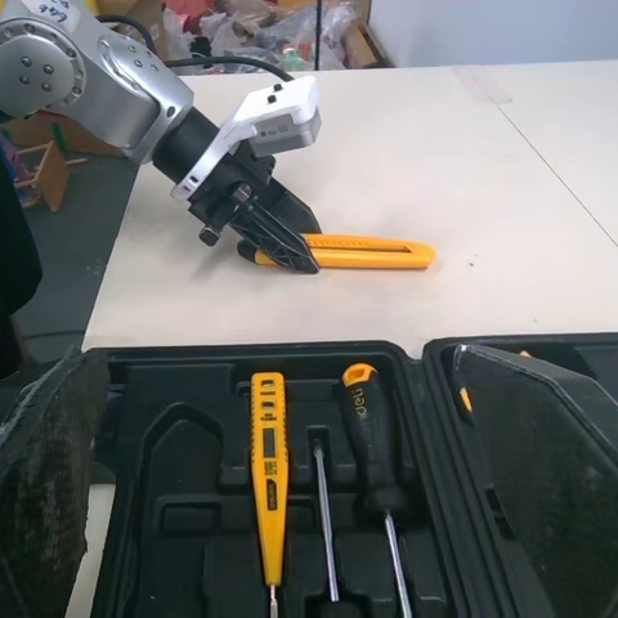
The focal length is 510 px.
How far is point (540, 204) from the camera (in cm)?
42.2
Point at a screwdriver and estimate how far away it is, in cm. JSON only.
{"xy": [268, 431], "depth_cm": 25.4}
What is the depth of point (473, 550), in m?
0.205
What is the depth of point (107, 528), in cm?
23.6
